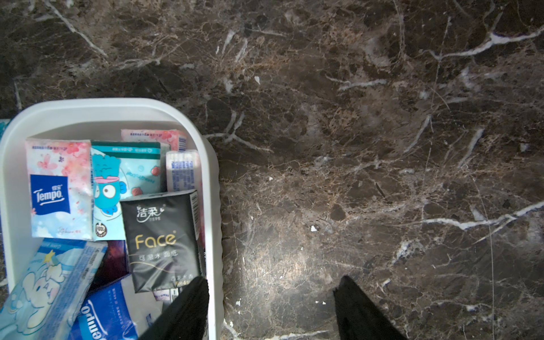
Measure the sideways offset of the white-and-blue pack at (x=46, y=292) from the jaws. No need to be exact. Maybe 16cm to the left.
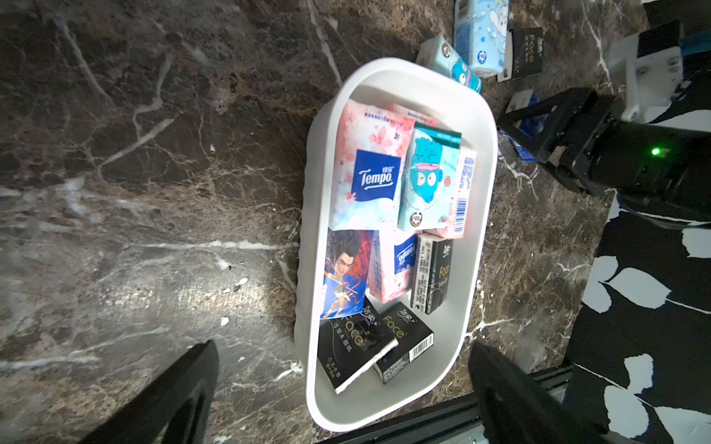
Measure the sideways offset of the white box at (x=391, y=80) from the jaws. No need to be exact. Maybe 3cm to the right.
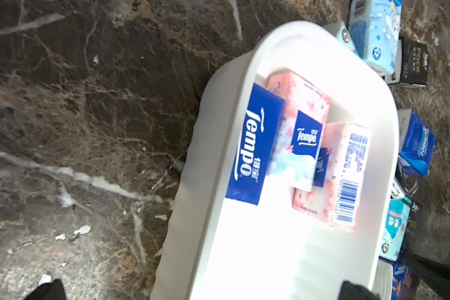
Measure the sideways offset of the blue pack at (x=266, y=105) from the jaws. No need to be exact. Maybe 4cm to the right.
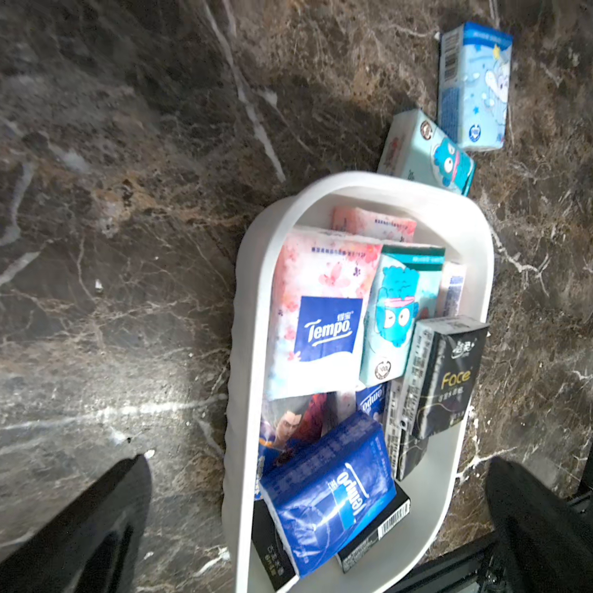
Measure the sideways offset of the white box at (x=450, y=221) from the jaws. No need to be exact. Maybe 8cm to the right.
